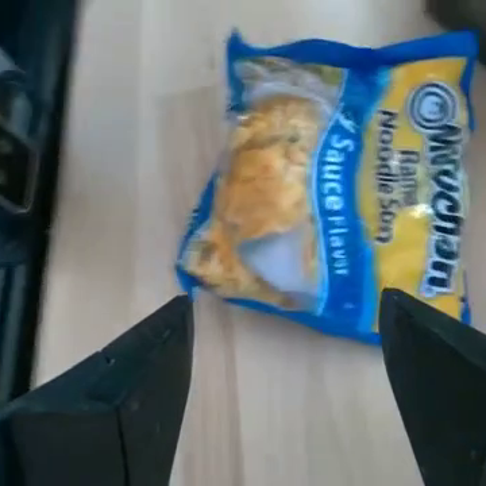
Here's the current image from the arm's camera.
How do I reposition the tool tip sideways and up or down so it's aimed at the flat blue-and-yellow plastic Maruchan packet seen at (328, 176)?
20mm to the right, then 24mm up
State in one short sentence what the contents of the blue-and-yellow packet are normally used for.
They are cooked in hot water to make a noodle soup meal.
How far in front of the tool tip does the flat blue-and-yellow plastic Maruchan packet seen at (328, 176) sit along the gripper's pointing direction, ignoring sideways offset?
roughly 57mm
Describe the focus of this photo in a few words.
Soft and somewhat blurry.
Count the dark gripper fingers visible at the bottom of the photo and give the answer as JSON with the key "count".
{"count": 2}
